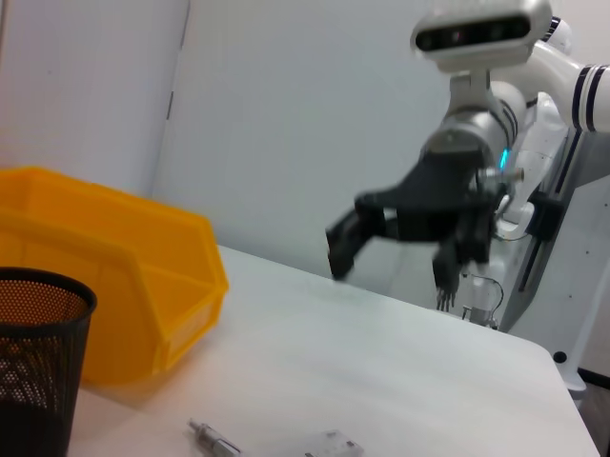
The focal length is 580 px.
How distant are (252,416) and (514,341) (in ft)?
1.506

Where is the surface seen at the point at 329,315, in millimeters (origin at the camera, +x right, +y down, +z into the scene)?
(38, 105, 712)

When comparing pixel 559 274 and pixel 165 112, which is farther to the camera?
pixel 559 274

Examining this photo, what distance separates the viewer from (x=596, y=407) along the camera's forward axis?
95.30 inches

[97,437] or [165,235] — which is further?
[165,235]

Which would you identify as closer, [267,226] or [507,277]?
[267,226]

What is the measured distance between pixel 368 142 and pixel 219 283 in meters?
0.391

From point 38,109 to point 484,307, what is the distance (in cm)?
160.5

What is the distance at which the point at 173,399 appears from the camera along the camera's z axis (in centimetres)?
45.8

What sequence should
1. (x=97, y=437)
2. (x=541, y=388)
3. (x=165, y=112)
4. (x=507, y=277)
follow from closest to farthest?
1. (x=97, y=437)
2. (x=541, y=388)
3. (x=165, y=112)
4. (x=507, y=277)

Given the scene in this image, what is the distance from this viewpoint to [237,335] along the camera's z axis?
23.50 inches

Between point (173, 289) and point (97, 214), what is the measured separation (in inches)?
3.98

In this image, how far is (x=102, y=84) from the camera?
2.211 feet

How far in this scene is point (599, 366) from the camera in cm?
253.4

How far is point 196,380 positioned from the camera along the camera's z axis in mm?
493

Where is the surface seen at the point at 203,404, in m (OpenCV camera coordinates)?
(-0.075, 0.138, 0.463)

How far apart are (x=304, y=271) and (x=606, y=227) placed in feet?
4.757

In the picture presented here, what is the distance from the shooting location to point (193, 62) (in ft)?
2.842

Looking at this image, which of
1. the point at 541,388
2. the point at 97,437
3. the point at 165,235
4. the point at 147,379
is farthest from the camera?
the point at 541,388

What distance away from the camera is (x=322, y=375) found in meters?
0.556

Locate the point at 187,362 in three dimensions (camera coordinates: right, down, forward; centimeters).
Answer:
(-9.9, 11.8, 52.0)

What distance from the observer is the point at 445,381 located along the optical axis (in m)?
0.614

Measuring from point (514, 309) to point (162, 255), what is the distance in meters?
1.722
